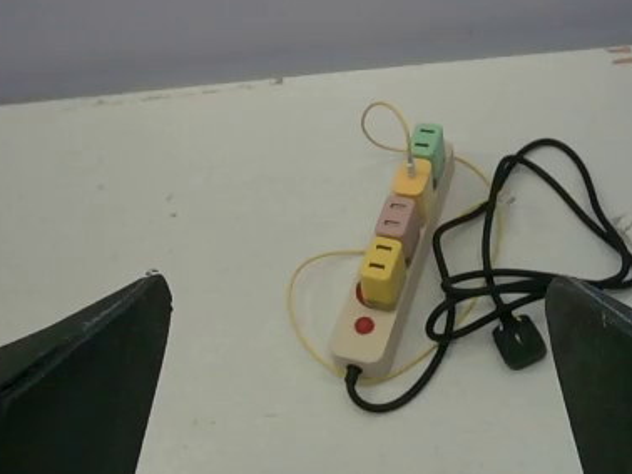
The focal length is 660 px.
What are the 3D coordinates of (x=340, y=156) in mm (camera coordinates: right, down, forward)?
(26, -86, 696)

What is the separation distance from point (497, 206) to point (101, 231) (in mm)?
405

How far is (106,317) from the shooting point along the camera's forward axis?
11.9 centimetres

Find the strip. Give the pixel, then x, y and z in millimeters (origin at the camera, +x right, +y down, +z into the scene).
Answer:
(375, 317), at (48, 65, 529)

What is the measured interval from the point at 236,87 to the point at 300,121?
0.11m

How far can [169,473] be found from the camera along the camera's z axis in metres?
0.53

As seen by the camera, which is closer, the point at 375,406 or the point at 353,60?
the point at 375,406

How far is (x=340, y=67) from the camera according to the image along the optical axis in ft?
2.60

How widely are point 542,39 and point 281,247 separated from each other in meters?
0.40

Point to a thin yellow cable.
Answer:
(291, 311)

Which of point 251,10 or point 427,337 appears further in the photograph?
point 251,10

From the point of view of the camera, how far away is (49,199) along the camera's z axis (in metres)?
0.75

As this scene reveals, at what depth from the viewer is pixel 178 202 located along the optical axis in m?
0.70

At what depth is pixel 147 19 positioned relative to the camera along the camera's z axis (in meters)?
0.79

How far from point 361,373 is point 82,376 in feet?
1.43

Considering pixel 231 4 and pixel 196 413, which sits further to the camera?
pixel 231 4

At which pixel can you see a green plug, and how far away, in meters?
(430,151), 0.570 meters

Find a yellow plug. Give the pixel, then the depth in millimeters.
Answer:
(382,269), 507 millimeters

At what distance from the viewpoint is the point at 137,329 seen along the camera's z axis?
5.27 inches

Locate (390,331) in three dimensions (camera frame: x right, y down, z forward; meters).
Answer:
(0.059, 0.074, 0.520)

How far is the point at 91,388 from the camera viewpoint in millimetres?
112
